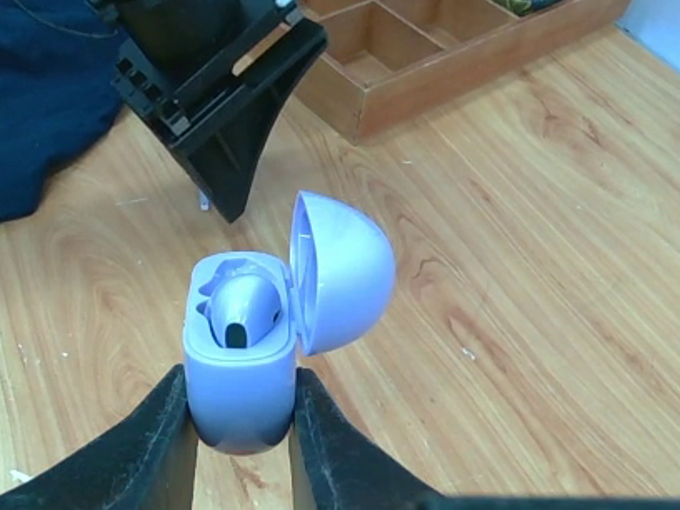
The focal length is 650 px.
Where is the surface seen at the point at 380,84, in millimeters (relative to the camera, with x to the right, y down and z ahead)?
(27, -119, 467)

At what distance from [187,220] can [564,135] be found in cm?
30.6

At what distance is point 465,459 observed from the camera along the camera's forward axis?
1.121 feet

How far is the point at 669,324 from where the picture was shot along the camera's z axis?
42.2 centimetres

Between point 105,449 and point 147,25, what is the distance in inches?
10.15

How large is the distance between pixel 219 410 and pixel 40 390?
263 millimetres

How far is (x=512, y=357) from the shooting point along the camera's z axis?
1.274 ft

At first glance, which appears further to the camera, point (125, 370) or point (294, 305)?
point (125, 370)

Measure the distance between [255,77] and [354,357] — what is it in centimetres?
16.2

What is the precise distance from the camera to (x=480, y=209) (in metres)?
0.47

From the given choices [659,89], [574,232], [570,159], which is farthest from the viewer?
[659,89]

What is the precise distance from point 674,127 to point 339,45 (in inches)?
11.07

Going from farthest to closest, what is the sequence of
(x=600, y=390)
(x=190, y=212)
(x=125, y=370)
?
(x=190, y=212) → (x=600, y=390) → (x=125, y=370)

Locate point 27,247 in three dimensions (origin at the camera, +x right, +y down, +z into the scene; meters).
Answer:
(-0.196, -0.005, 0.389)

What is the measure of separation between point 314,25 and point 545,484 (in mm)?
264

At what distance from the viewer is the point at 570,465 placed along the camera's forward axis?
34.8 cm

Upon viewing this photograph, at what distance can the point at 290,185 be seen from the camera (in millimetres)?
458

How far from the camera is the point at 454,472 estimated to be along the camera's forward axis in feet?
1.10

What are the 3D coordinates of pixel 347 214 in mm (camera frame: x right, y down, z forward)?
(1, -7, 118)

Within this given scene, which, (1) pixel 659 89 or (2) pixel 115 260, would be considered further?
(1) pixel 659 89

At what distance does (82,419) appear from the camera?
1.056ft

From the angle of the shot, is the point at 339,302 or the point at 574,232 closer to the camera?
the point at 339,302

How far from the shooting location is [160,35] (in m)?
0.31
